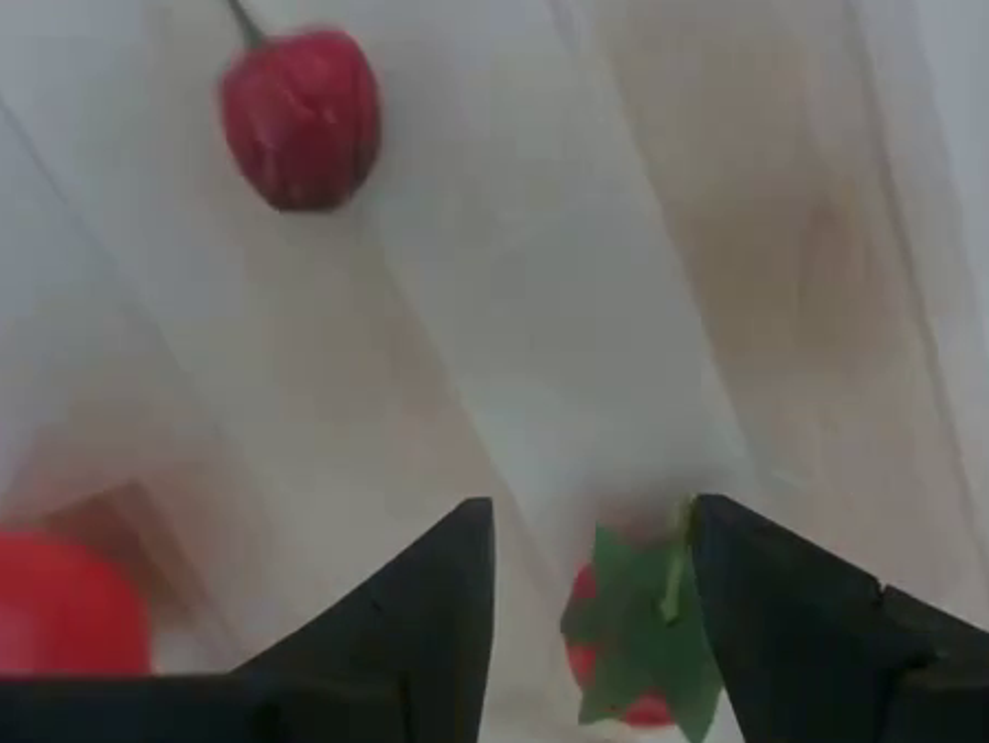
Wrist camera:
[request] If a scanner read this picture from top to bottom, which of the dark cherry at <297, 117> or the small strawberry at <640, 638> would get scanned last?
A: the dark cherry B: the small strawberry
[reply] B: the small strawberry
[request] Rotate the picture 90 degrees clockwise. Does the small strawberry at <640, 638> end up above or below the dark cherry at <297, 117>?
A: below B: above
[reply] A: below
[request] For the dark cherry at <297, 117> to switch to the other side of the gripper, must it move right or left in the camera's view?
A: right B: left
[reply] A: right
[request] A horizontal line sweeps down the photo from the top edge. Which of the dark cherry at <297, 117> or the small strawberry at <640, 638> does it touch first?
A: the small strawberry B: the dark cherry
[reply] B: the dark cherry
